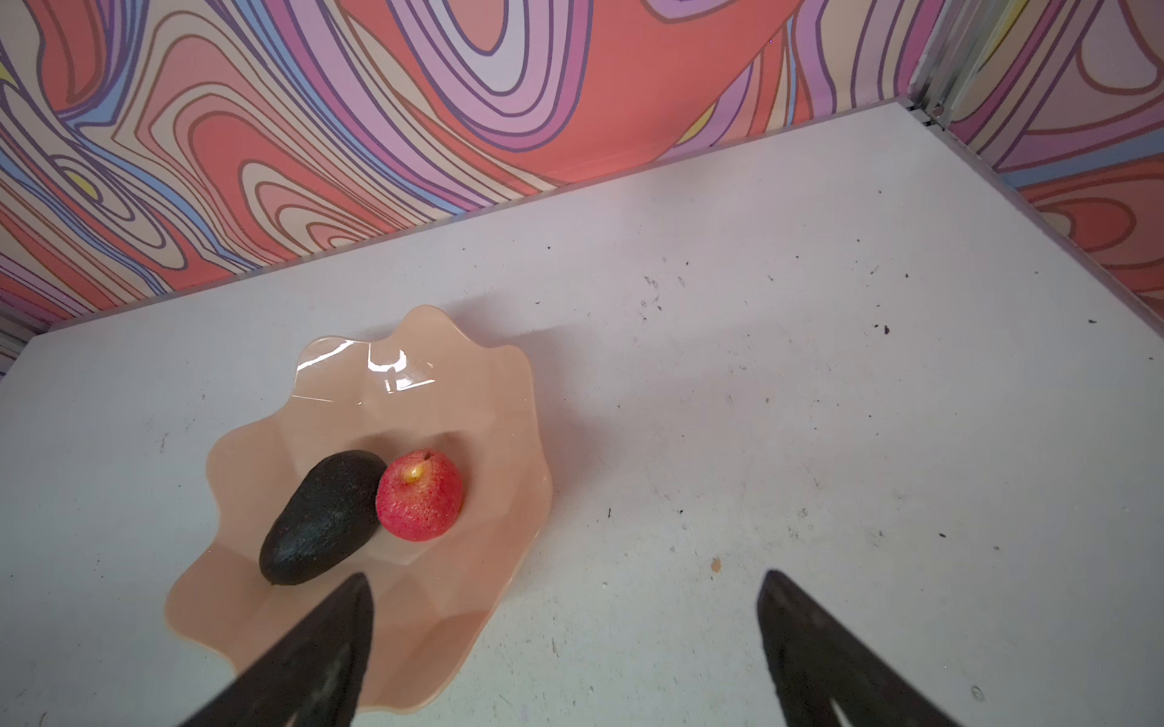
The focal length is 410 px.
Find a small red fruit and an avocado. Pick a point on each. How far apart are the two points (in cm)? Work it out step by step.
Small red fruit: pixel (422, 491), depth ≈ 27.9 cm
Avocado: pixel (325, 523), depth ≈ 27.7 cm
Gap in the image plane ≈ 6.8 cm
Depth gap = 27.9 - 27.7 = 0.2 cm
Distance = √(gap in the image plane² + depth gap²) = √(6.8² + 0.2²) = 6.8 cm
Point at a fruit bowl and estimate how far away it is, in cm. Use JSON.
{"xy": [406, 392], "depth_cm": 35.2}
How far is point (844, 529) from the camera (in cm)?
25.0
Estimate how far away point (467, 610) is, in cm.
24.1
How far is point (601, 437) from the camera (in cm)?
31.4
